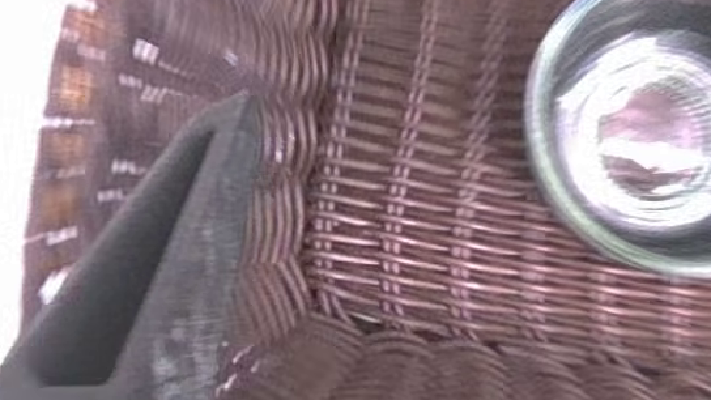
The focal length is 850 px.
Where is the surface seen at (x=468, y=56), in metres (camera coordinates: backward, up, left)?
(-0.261, 0.045, -0.036)

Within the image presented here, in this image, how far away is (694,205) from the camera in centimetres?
23.2

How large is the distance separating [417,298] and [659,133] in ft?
0.286

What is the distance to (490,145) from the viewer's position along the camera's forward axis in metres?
0.259

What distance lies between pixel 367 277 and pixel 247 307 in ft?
0.134

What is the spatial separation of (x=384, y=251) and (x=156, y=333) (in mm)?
176

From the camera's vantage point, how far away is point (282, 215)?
254mm

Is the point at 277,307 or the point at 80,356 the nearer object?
the point at 80,356

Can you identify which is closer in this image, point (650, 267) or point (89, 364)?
point (89, 364)

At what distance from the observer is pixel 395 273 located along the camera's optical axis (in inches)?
10.16

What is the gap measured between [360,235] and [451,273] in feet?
0.099

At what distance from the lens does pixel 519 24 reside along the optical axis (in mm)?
260

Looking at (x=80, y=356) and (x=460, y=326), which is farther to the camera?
(x=460, y=326)

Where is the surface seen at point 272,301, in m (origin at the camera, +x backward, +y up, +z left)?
(-0.245, -0.028, 0.022)

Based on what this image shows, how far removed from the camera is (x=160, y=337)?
85 mm

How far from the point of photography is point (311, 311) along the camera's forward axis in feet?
0.844

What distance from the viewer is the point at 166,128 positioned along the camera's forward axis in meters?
0.202
